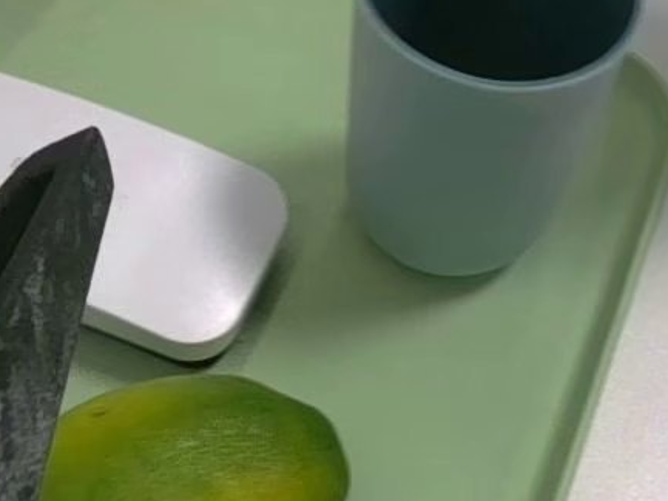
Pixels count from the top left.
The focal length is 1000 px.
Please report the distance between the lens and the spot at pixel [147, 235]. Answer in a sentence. The spot at pixel [147, 235] appears at a camera distance of 0.284m.
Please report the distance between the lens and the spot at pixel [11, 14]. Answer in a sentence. The spot at pixel [11, 14] appears at a camera distance of 0.361m.
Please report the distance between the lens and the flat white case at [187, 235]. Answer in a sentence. The flat white case at [187, 235] appears at a camera distance of 0.285m.
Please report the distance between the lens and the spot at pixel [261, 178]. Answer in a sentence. The spot at pixel [261, 178] appears at a camera distance of 0.299m.
